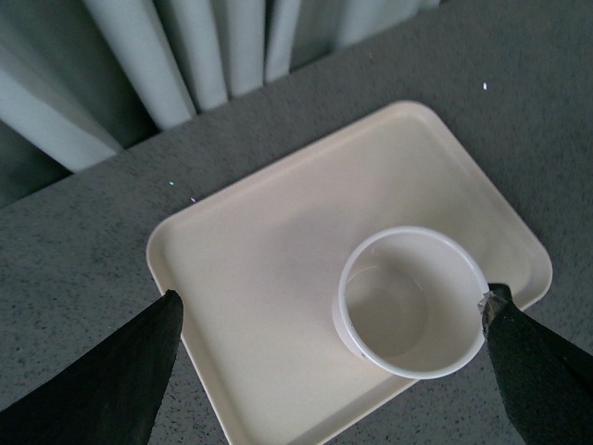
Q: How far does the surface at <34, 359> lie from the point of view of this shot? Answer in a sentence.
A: Looking through the camera, the surface at <34, 359> is about 29.2 cm away.
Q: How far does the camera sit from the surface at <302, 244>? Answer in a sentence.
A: The distance from the camera to the surface at <302, 244> is 32.6 cm.
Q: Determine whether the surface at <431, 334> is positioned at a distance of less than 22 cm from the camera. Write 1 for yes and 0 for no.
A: 0
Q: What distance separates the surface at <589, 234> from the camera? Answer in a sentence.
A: The distance from the camera to the surface at <589, 234> is 33.1 cm.
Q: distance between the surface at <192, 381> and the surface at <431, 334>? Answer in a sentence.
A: The distance of the surface at <192, 381> from the surface at <431, 334> is about 19.1 cm.
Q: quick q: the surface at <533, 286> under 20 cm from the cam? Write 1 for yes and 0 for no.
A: 0
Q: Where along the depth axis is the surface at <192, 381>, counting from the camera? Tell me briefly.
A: The scene depth at the surface at <192, 381> is 28.7 cm.
